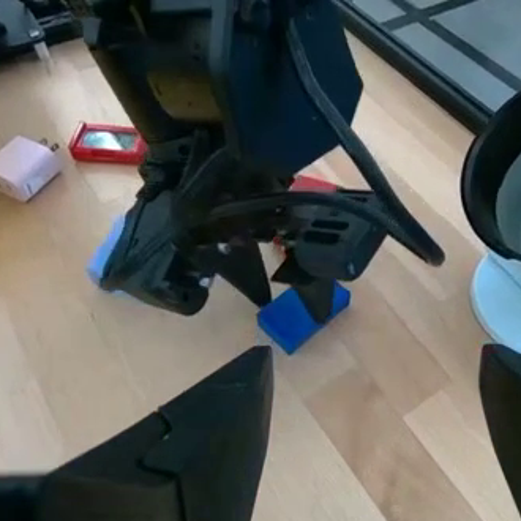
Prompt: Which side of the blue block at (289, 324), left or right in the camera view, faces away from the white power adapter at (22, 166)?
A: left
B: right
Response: B

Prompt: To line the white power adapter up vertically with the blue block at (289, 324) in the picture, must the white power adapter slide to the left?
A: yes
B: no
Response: B

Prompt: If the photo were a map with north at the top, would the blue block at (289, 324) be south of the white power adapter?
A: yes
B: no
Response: A

